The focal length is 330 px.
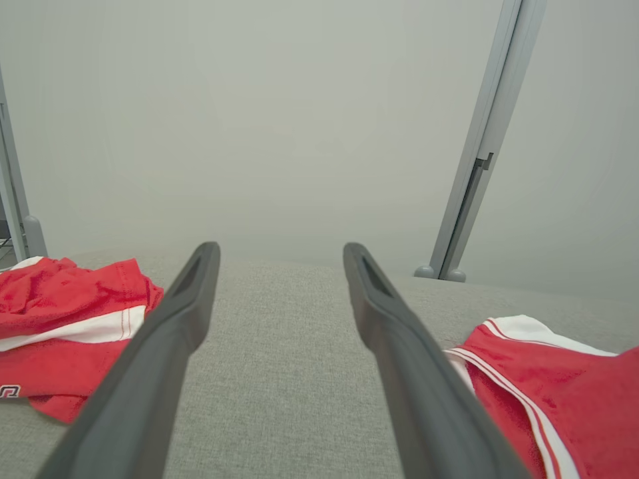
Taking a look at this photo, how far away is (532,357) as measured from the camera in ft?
0.984

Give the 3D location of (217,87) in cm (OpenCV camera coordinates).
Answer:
(-19.8, -29.7, 61.2)

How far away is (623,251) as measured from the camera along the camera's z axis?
0.728 m

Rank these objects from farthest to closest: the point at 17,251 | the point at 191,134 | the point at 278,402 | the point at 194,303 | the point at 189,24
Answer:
1. the point at 17,251
2. the point at 191,134
3. the point at 189,24
4. the point at 278,402
5. the point at 194,303

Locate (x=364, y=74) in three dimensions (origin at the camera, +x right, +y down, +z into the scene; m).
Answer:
(0.083, -0.306, 0.601)

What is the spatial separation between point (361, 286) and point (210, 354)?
0.752 feet

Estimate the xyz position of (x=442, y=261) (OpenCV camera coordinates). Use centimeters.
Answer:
(27.4, 5.0, 75.9)

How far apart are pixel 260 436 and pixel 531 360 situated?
0.239 metres

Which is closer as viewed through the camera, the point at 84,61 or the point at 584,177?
the point at 84,61

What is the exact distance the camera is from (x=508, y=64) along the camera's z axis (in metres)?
0.594

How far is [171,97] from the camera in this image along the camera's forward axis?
621 millimetres

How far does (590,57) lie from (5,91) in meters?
1.157

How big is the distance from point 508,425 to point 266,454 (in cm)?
17.3

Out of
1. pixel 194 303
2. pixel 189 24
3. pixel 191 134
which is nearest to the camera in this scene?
pixel 194 303

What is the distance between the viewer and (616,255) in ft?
2.403

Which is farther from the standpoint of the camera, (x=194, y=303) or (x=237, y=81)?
(x=237, y=81)

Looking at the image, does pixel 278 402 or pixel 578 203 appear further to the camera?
pixel 578 203

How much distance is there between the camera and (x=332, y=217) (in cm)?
71.6

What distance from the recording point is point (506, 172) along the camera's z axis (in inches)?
26.40

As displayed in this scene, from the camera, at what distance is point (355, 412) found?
9.51 inches

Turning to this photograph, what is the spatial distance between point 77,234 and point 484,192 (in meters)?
0.944

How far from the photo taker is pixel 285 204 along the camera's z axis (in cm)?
70.8

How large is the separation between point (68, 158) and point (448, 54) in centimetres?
81.3
